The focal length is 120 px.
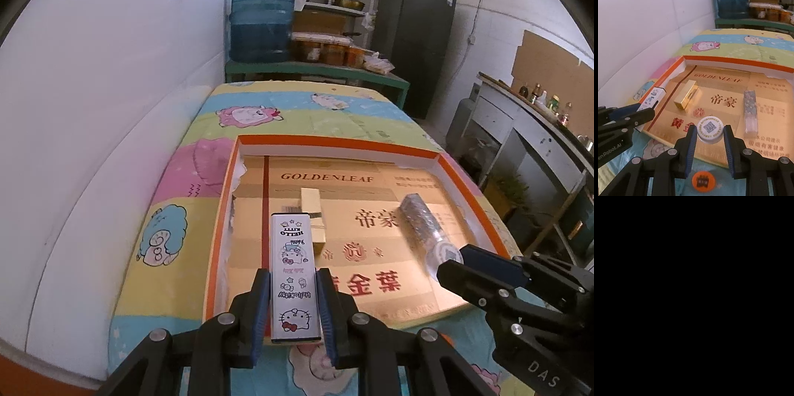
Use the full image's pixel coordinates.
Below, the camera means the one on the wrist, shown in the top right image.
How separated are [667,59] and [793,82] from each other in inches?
16.20

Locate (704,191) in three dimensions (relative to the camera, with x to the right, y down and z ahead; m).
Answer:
(0.007, 0.116, 0.118)

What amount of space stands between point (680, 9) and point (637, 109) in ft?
1.54

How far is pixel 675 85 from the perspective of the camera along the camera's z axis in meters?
0.28

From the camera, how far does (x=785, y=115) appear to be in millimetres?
168

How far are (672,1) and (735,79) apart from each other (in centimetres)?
40.7

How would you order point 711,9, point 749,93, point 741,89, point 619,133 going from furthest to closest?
point 711,9 → point 741,89 → point 749,93 → point 619,133

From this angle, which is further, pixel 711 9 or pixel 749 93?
pixel 711 9

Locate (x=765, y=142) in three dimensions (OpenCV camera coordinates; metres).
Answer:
(0.100, 0.066, 0.151)

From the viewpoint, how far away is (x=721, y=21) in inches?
31.22

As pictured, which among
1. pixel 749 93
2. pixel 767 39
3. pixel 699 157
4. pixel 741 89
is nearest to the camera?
pixel 699 157

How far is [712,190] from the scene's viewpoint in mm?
124

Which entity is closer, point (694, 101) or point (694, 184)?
point (694, 184)

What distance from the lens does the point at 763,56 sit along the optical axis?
1.039ft

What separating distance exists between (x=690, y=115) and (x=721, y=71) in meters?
0.14

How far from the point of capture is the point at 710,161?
15.3 centimetres

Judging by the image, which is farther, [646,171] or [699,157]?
[699,157]

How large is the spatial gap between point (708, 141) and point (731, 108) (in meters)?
0.10

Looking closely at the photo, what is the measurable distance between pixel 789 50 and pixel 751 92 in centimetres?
32.8

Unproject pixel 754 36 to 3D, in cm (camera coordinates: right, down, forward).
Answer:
(25.1, -27.3, 44.7)

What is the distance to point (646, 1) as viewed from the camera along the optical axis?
0.27 m

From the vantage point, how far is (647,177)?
0.07 m

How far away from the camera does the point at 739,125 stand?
18.1 cm
